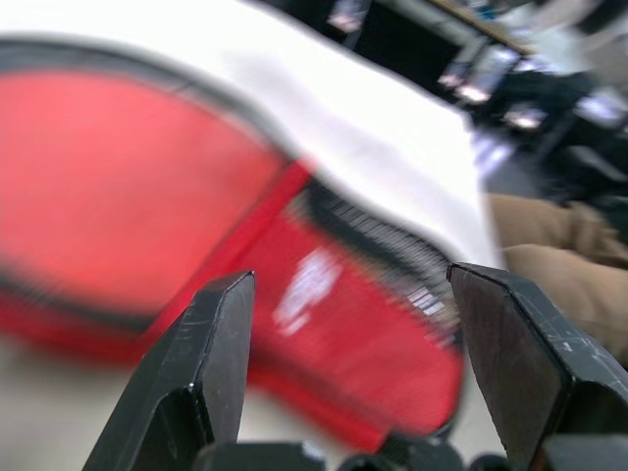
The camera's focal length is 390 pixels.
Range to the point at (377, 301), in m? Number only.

0.204

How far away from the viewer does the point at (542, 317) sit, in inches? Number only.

2.7

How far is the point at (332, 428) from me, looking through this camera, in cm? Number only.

15.5

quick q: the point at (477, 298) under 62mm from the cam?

No.

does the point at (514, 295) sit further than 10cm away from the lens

No.

